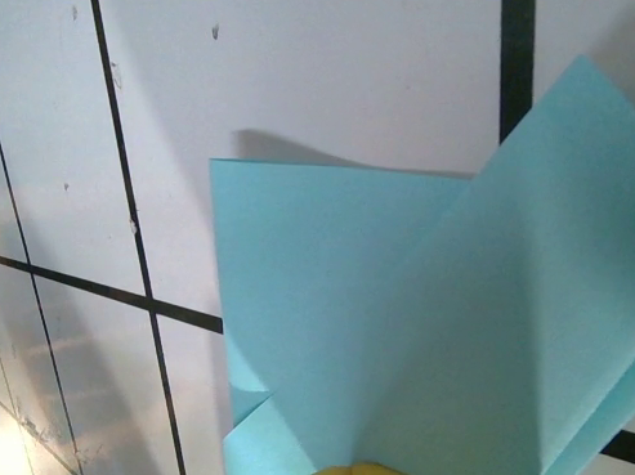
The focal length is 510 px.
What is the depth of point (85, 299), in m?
0.167
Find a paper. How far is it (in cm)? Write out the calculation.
Position in the image: (486, 339)
Opposite edges: (353, 238), (586, 420)
Size in pixels = √((586 - 353)² + (420 - 238)²) = 296 px
Physical size ≈ 4.1 cm
Distance = focal length · physical size / size in pixels = 510 · 4.1 / 296 = 7.1 cm
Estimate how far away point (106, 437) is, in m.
0.190
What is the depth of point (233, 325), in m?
0.107
